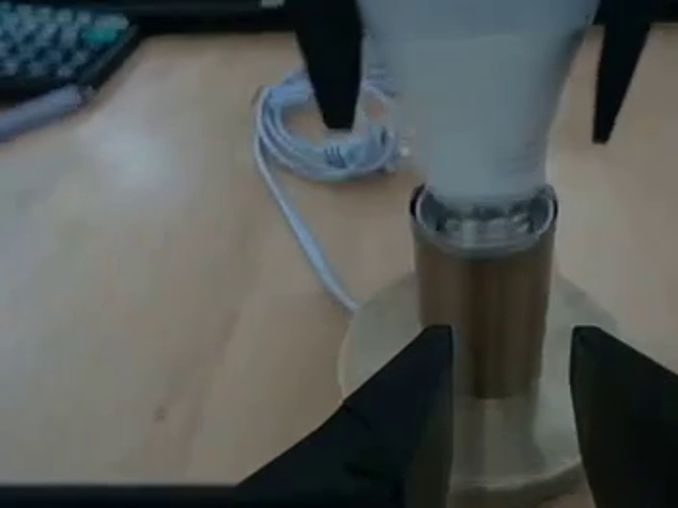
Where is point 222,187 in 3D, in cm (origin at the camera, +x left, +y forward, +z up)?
(5.8, 33.5, 3.4)

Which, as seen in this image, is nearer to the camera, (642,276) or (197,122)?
(642,276)

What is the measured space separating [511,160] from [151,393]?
0.163 metres

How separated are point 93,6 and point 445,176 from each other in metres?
0.487

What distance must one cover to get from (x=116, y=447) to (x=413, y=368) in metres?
0.165

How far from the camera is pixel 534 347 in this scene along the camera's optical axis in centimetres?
17.2

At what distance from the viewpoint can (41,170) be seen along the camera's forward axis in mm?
372

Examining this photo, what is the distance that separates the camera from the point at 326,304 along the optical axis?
258mm

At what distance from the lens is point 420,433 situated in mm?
68

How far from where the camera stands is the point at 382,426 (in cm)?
6.9

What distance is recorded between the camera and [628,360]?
0.083 metres

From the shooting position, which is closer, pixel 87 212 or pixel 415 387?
pixel 415 387

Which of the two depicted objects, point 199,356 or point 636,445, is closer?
point 636,445

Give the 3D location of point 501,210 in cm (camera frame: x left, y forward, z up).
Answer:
(-3.8, 14.1, 1.0)

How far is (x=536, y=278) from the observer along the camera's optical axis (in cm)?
15.2

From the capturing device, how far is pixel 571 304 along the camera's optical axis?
22.7 cm

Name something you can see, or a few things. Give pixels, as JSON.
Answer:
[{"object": "lightbulb", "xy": [467, 49]}]

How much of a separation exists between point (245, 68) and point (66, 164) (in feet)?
0.456
